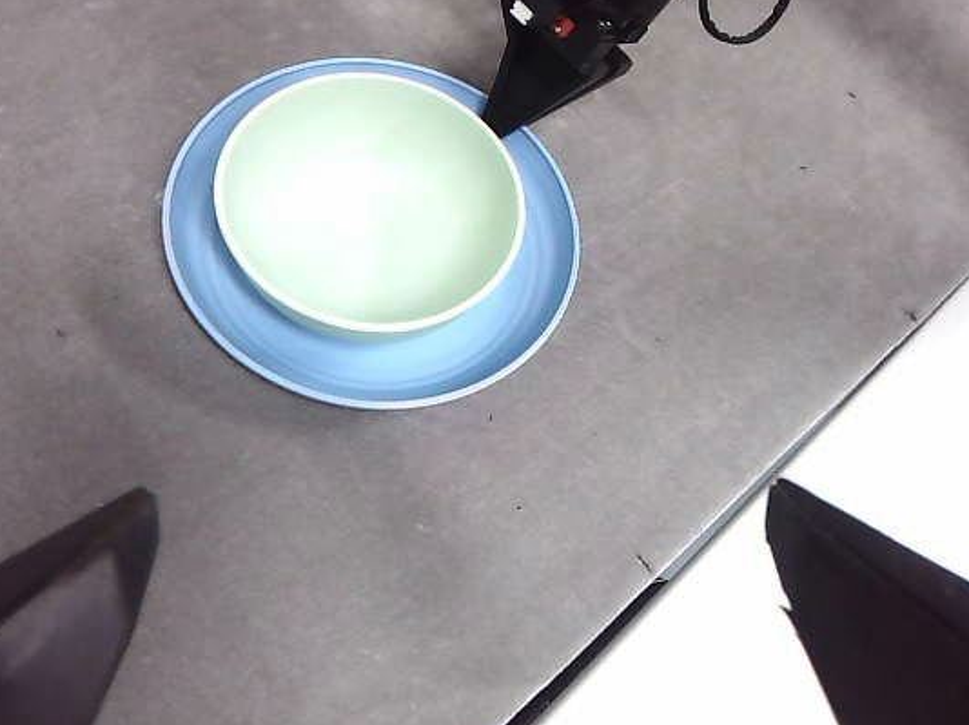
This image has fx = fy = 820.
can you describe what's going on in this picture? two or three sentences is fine a pale green bowl sits inside a larger, shallow blue dish on a mottled grey tabletop. a black gripper reaches in from the top with its tip at the bowl's rim, and two dark gripper fingers show at the bottom corners. past the table's edge on the lower right there's a bright white area.
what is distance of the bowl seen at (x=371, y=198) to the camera 42.5 centimetres.
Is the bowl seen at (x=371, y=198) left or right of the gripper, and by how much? 5.0 centimetres left.
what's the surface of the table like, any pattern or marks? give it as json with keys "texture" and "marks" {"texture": "mottled, cloudy grey", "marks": "a few small dark specks and scuffs"}
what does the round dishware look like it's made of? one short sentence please it looks like smooth plastic.
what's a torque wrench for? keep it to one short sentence it tightens bolts or nuts to a specific torque.
